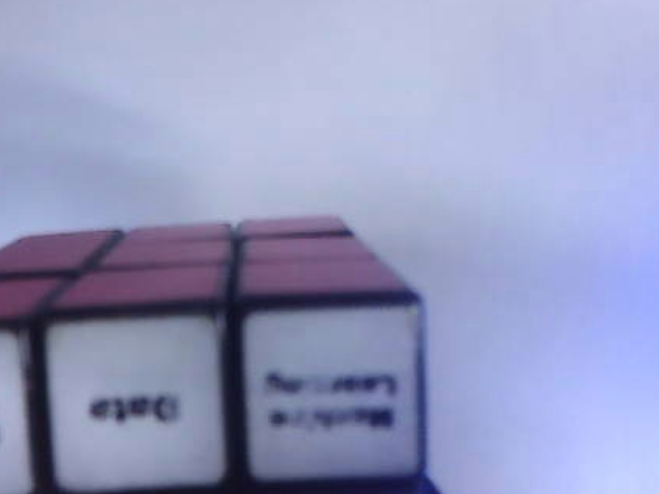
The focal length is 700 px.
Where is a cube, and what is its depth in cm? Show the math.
Location: (131, 337)
Edges: (45, 384), (223, 377)
Span in the image = √((223 − 45)² + (384 − 377)²) = 178 px
Physical span ≈ 1.8 cm
Distance from the camera = focal length × physical span / span in the image = 700 × 1.8 / 178 = 7.1 cm
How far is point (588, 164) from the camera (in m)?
0.187
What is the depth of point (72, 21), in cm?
18.6
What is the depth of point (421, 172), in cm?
18.6
